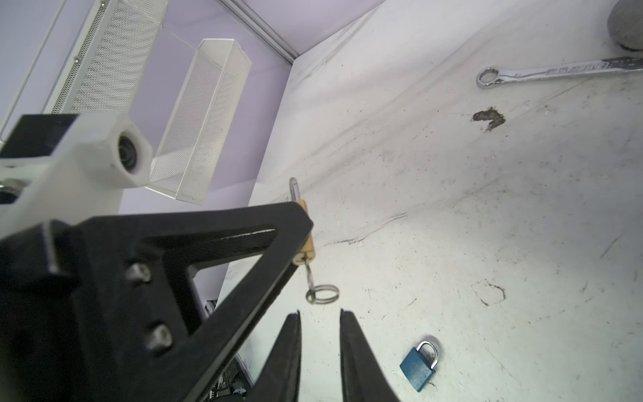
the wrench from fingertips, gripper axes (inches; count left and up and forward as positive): [-7.9, +3.3, +8.5]
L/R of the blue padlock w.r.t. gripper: right
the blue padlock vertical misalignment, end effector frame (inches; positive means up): -5.9
